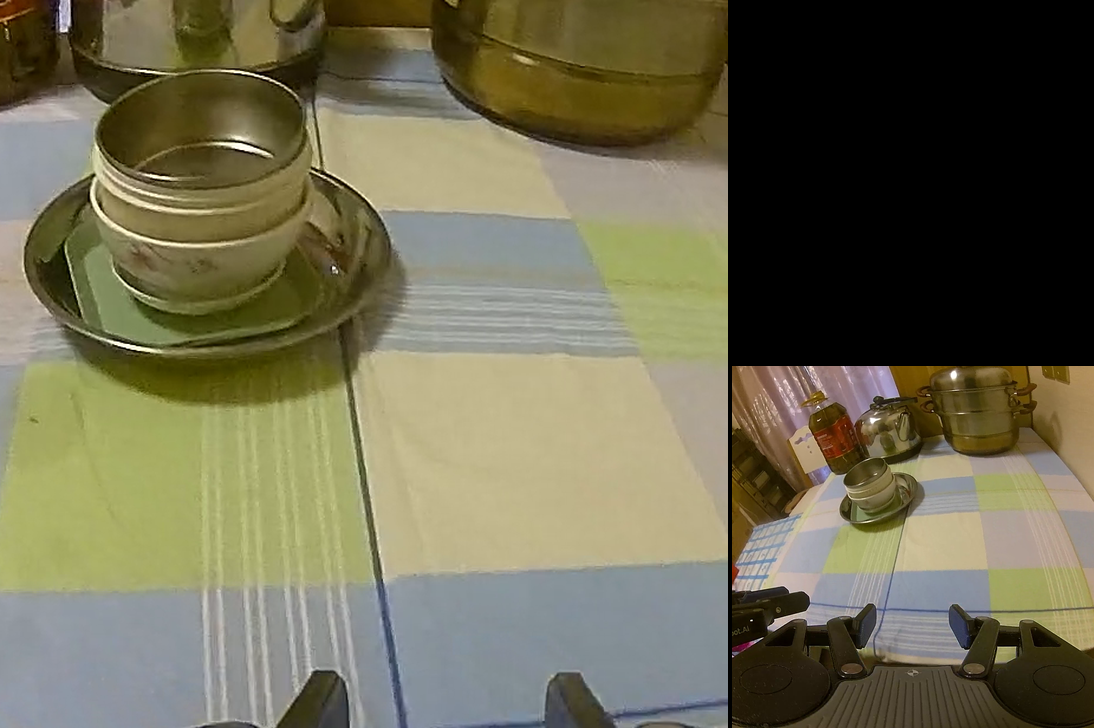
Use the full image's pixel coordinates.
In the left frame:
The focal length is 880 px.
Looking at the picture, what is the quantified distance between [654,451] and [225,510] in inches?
8.60

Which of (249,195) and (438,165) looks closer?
(249,195)

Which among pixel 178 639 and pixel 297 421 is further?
pixel 297 421

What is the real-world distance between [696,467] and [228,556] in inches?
9.42

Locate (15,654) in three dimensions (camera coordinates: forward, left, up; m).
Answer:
(0.327, 0.145, -0.113)

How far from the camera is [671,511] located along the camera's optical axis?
407 millimetres

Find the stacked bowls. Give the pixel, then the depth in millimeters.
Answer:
(198, 199), 425 millimeters

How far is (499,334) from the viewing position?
499 millimetres

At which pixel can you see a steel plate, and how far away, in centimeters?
(352, 260), 51.1 centimeters

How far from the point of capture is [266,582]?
1.201 ft

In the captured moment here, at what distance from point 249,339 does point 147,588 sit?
0.522ft

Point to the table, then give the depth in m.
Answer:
[589, 484], 0.417 m

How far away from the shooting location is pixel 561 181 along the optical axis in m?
0.640

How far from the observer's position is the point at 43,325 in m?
0.480

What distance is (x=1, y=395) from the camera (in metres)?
0.438

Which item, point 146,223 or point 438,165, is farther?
point 438,165

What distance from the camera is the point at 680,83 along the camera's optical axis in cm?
64.4

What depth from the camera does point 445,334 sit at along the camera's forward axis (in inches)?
19.50

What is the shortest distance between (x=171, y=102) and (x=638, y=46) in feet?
1.151

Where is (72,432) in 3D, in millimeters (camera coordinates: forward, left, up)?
(422, 145, -31)
